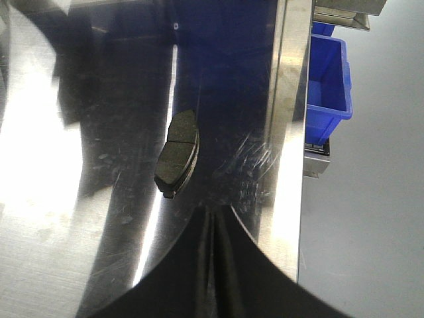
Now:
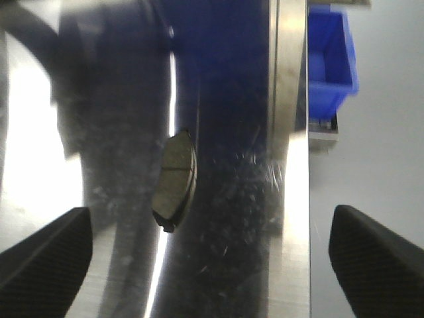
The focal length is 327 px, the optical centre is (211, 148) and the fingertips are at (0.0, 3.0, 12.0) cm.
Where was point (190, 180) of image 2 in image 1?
[193, 153]
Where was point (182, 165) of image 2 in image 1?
[187, 139]
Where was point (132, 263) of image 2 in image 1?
[131, 222]
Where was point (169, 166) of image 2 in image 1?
[174, 139]
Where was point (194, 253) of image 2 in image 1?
[191, 217]
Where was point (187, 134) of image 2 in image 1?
[193, 113]
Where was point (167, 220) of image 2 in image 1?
[168, 186]
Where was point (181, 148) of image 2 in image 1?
[186, 124]
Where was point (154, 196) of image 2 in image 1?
[157, 164]
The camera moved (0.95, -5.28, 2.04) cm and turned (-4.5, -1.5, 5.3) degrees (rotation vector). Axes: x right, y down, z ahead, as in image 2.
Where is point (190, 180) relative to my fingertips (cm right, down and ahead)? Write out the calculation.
In image 1: (193, 153)
Lens distortion: small
With the camera's turn undone = (193, 153) rotated by (4.5, 1.5, -5.3) degrees = (201, 129)
Disparity in y = 129 − 180 = -51 px
Pixels from centre = 129 − 148 = -19 px
Depth = (focal length × move down − pixels from centre × move ahead) / disparity = (327 × (-5.28) − (-19) × 2.04) / (-51) = (-1726.56 − (-38.76)) / (-51) = -1687.8 / (-51) = 33.1 cm
Right of the camera = (x − centre x) × depth / focal length = (190 − 211) × 33.1 / 327 = -2.1 cm
Down from the camera = (y − centre y) × depth / focal length = (180 − 148) × 33.1 / 327 = 3.2 cm
Offset = (right, down, depth) − fingertips = (-2.1, 3.2, 33.1) − (0.0, 3.0, 12.0) = (-2.1, 0.2, 21.1) cm
Between the fingers? no
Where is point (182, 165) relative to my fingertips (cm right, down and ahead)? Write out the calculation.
In image 1: (187, 139)
Lens distortion: small
With the camera's turn undone = (187, 139) rotated by (4.5, 1.5, -5.3) degrees = (194, 115)
Disparity in y = 115 − 165 = -50 px
Pixels from centre = 115 − 148 = -33 px
Depth = (focal length × move down − pixels from centre × move ahead) / disparity = (327 × (-5.28) − (-33) × 2.04) / (-50) = (-1726.56 − (-67.32)) / (-50) = -1659.24 / (-50) = 33.2 cm
Right of the camera = (x − centre x) × depth / focal length = (182 − 211) × 33.2 / 327 = -2.9 cm
Down from the camera = (y − centre y) × depth / focal length = (165 − 148) × 33.2 / 327 = 1.7 cm
Offset = (right, down, depth) − fingertips = (-2.9, 1.7, 33.2) − (0.0, 3.0, 12.0) = (-2.9, -1.3, 21.2) cm
Between the fingers? no
